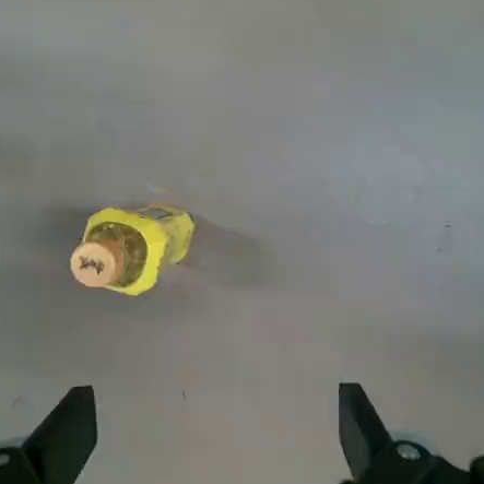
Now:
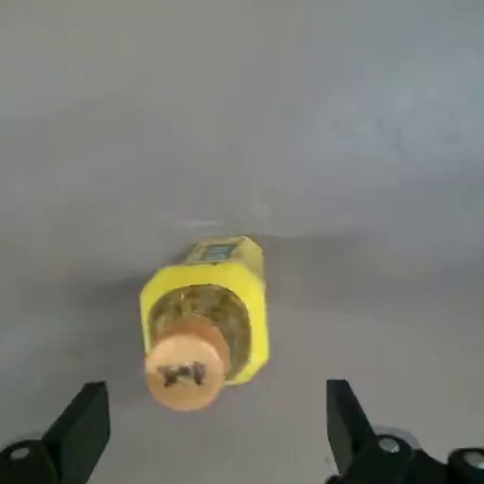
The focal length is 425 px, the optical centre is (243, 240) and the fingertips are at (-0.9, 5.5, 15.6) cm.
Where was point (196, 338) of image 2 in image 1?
[108, 250]
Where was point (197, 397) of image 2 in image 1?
[93, 280]
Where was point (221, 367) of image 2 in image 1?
[112, 272]
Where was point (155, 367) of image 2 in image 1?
[78, 255]
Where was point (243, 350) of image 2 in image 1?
[134, 273]
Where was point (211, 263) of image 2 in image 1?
[141, 216]
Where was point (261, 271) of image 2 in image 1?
[183, 239]
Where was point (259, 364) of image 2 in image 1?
[142, 289]
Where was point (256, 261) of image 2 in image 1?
[179, 230]
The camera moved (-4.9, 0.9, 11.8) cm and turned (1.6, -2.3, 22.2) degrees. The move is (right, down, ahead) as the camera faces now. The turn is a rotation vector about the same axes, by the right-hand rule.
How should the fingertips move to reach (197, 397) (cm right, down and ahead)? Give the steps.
Match in image 1: (93, 280)
Lens distortion: small
Without the rotation = (93, 280) rotated by (-1.6, 2.3, -22.2) degrees = (139, 341)
Disparity in x = 139 − 197 = -58 px
Pixels from centre = 139 − 243 = -104 px
Depth = (focal length × move right − pixels from centre × move ahead) / disparity = (425 × (-4.9) − (-104) × 11.8) / (-58) = (-2082.5 − (-1227.2)) / (-58) = -855.3 / (-58) = 14.7 cm
Right of the camera = (x − centre x) × depth / focal length = (197 − 243) × 14.7 / 425 = -1.6 cm
Down from the camera = (y − centre y) × depth / focal length = (397 − 240) × 14.7 / 425 = 5.4 cm
From the fingertips = (right, down, depth) − fingertips = (-1.6, 5.4, 14.7) − (-0.9, 5.5, 15.6) = (-0.7, -0.1, -0.9) cm
Is that point where the fingertips would close? yes
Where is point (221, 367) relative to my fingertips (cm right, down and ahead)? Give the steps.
Match in image 1: (112, 272)
Lens distortion: small
Without the rotation = (112, 272) rotated by (-1.6, 2.3, -22.2) degrees = (153, 327)
Disparity in x = 153 − 221 = -68 px
Pixels from centre = 153 − 243 = -90 px
Depth = (focal length × move right − pixels from centre × move ahead) / disparity = (425 × (-4.9) − (-90) × 11.8) / (-68) = (-2082.5 − (-1062)) / (-68) = -1020.5 / (-68) = 15.0 cm
Right of the camera = (x − centre x) × depth / focal length = (221 − 243) × 15.0 / 425 = -0.8 cm
Down from the camera = (y − centre y) × depth / focal length = (367 − 240) × 15.0 / 425 = 4.5 cm
From the fingertips = (right, down, depth) − fingertips = (-0.8, 4.5, 15.0) − (-0.9, 5.5, 15.6) = (0.1, -1.0, -0.6) cm
Is that point where the fingertips would close? yes
